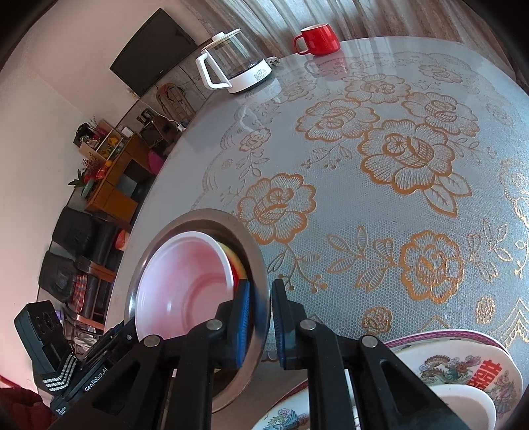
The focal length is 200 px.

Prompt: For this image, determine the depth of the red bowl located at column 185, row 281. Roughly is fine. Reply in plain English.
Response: I'd estimate 18 centimeters.

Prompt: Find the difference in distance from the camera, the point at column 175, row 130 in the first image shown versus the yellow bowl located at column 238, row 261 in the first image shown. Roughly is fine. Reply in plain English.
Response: Roughly 190 centimeters.

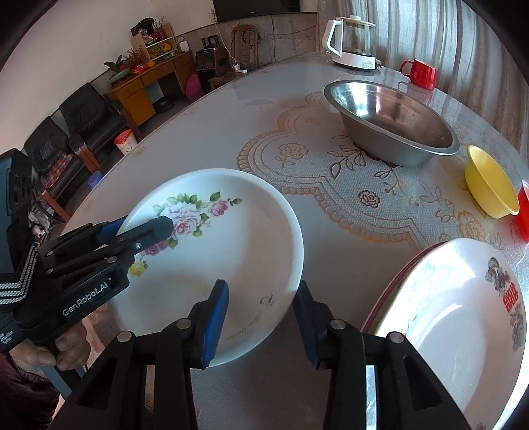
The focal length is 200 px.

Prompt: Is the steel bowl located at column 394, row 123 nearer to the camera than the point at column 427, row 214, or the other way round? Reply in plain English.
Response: That would be the point at column 427, row 214.

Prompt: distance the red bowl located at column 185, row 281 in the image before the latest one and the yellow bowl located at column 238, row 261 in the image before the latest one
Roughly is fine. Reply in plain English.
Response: 8 centimeters or so.

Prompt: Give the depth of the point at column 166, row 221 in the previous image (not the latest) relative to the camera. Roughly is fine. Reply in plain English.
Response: Depth: 31 centimeters.

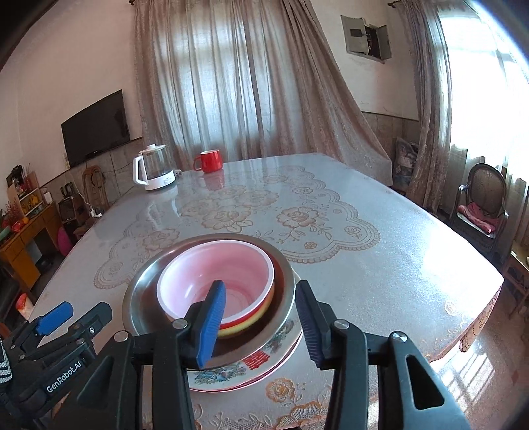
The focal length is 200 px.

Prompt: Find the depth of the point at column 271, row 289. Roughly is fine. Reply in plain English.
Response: It's roughly 17 centimeters from the lens.

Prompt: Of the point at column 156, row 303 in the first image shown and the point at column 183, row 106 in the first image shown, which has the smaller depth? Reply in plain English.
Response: The point at column 156, row 303 in the first image shown is closest.

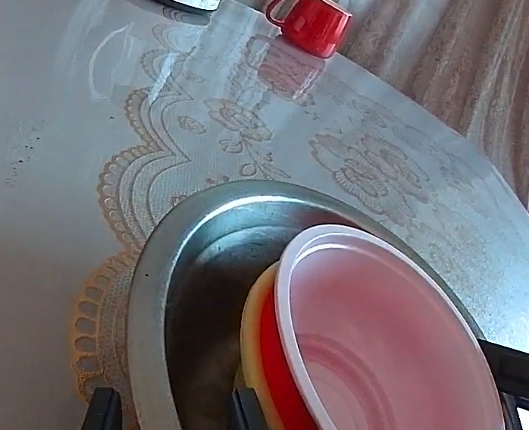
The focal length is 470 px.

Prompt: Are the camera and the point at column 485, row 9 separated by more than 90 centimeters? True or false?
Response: True

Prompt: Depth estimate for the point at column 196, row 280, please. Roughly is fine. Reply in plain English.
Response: It's roughly 15 centimeters from the lens.

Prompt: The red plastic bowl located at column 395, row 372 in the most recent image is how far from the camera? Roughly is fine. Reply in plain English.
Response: The red plastic bowl located at column 395, row 372 in the most recent image sits about 19 centimeters away.

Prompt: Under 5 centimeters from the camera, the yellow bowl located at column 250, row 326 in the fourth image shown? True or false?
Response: False

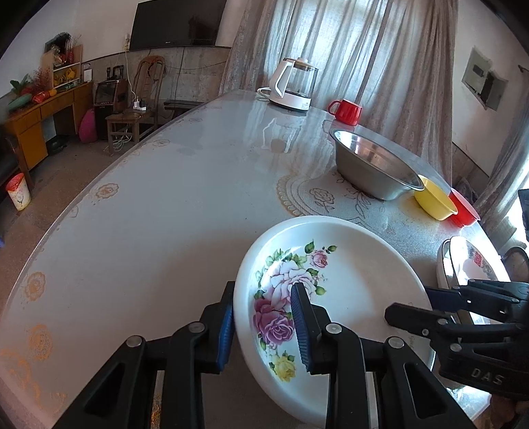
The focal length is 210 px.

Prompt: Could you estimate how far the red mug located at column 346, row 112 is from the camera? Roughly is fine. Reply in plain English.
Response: About 65 centimeters.

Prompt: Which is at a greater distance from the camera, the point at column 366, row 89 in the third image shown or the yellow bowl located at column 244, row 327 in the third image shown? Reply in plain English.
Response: My answer is the point at column 366, row 89 in the third image shown.

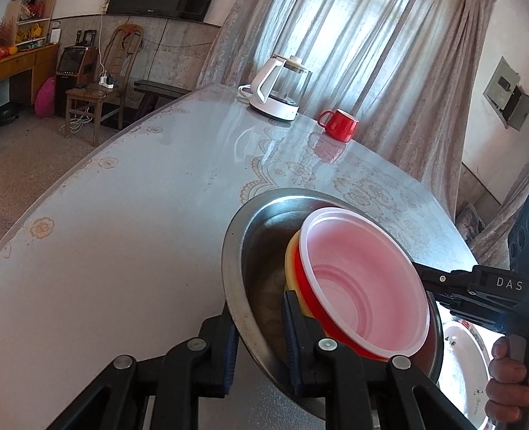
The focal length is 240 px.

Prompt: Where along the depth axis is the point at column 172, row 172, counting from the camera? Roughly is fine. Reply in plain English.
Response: That's 28 centimeters.

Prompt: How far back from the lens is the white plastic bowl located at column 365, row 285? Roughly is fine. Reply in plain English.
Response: Estimated at 18 centimeters.

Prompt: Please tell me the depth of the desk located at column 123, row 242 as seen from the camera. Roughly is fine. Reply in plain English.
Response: It's 18 centimeters away.

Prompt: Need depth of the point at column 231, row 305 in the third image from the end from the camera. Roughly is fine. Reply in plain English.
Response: 16 centimeters, roughly.

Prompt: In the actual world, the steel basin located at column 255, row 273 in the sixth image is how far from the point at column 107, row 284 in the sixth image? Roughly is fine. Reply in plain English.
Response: They're about 11 centimeters apart.

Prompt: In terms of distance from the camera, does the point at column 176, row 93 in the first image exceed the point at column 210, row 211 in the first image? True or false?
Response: True

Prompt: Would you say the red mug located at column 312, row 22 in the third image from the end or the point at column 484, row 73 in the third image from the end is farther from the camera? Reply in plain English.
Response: It's the point at column 484, row 73 in the third image from the end.

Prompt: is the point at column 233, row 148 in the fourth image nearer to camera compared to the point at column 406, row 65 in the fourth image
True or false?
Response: True

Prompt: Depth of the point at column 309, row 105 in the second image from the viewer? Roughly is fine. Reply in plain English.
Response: It's roughly 27 centimeters from the lens.

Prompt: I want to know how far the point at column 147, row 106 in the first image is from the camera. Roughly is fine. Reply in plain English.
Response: 183 centimeters, roughly.

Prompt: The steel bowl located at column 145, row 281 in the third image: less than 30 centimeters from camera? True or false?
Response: True

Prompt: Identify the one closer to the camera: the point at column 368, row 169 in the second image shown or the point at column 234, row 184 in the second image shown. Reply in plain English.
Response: The point at column 234, row 184 in the second image shown is closest.

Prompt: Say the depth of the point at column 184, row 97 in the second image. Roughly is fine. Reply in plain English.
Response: About 221 centimeters.

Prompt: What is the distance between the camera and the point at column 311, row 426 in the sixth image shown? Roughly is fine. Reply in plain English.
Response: It's roughly 12 centimeters from the lens.

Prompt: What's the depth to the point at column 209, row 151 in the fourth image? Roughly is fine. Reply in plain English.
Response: The point at column 209, row 151 in the fourth image sits about 30 centimeters away.

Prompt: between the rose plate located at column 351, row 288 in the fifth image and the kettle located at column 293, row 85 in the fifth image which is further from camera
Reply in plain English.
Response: Farther: the kettle

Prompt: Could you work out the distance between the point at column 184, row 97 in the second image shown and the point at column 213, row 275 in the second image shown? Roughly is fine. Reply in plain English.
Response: They're about 297 centimeters apart.

